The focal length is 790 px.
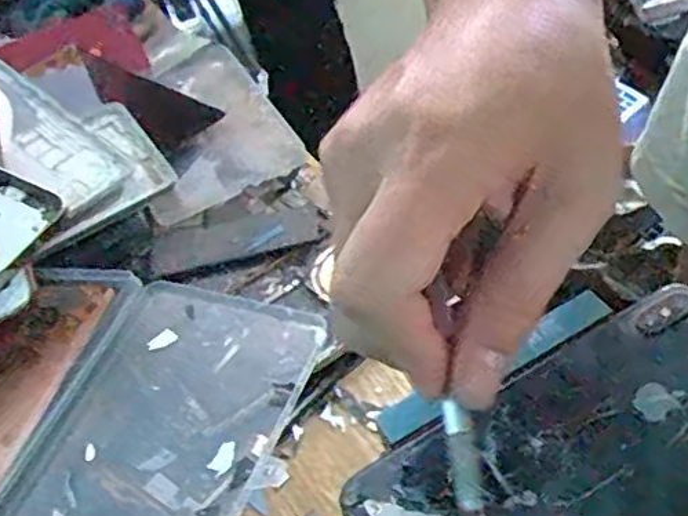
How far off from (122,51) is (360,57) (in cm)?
33.2

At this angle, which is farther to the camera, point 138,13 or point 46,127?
point 138,13

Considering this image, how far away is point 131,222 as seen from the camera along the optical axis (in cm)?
45.8

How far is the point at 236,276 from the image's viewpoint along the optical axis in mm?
435

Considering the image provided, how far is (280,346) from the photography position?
0.391 metres

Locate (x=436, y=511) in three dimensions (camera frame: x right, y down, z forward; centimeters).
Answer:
(3.1, 8.3, 25.3)

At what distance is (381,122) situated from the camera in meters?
0.225

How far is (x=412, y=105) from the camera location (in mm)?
222

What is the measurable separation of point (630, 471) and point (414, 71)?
14.3cm

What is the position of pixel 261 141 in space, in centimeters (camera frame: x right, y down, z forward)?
(-5.3, -7.5, 52.7)

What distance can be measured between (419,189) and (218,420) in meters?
0.202

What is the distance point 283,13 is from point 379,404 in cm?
64.3

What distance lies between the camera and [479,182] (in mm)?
217

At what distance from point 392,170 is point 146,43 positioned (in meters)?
0.524

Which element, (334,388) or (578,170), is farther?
(334,388)

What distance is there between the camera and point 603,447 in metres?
0.256

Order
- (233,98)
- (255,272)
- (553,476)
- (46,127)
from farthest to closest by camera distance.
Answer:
(233,98) > (46,127) > (255,272) > (553,476)

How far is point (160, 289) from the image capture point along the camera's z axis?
1.330ft

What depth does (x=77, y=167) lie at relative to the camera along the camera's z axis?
0.487m

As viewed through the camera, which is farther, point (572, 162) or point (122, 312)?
point (122, 312)

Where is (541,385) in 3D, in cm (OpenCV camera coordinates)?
(7.0, 4.5, 27.4)

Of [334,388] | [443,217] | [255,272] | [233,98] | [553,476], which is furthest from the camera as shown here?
[233,98]
